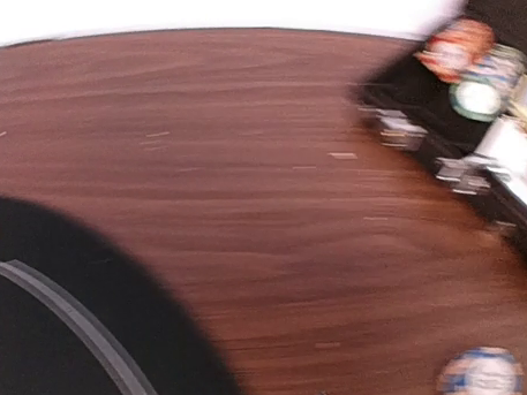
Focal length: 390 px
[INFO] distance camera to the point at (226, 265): 228 millimetres
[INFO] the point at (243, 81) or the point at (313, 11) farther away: the point at (313, 11)
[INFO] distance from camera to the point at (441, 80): 306 millimetres
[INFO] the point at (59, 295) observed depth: 205 millimetres
